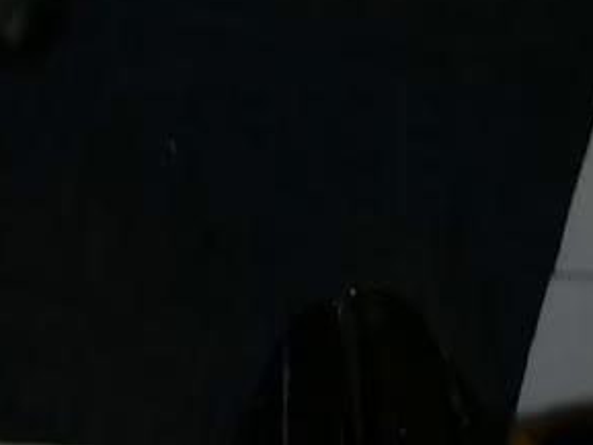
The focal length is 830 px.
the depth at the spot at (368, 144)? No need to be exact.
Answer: About 0.65 metres from the camera.
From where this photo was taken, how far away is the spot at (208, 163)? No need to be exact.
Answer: Somewhere near 0.64 metres.
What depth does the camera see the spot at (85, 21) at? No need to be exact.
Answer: The depth is 0.59 metres.
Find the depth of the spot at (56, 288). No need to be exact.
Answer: 0.68 metres.
